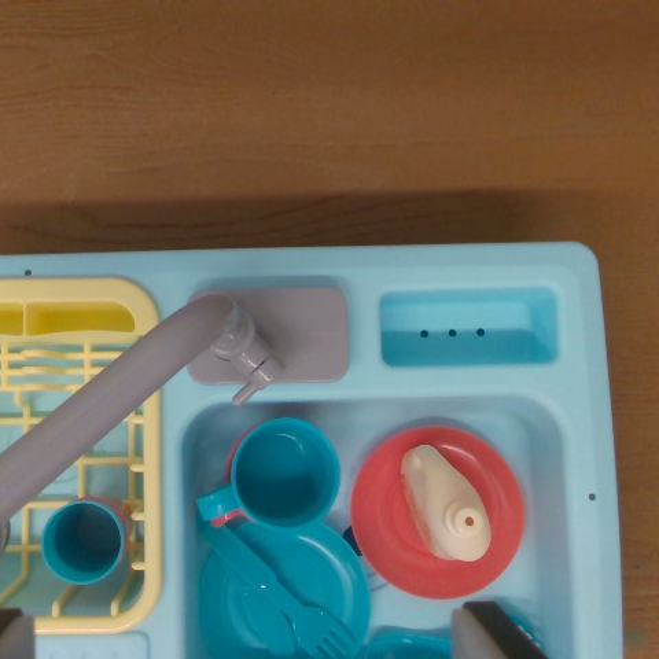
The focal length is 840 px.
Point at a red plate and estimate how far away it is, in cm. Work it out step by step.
Location: (389, 541)
Endpoints: (352, 512), (523, 512)
Size in the image = 523 - 352 = 171 px
Real size ≈ 9.8 cm
Distance = focal length × real size / size in the image = 840 × 9.8 / 171 = 48.1 cm
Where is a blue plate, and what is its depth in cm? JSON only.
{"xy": [313, 562], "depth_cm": 48.8}
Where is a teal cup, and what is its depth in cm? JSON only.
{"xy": [283, 472], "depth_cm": 47.9}
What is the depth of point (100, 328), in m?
0.46
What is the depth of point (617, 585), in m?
0.43
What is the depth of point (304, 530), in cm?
48.6
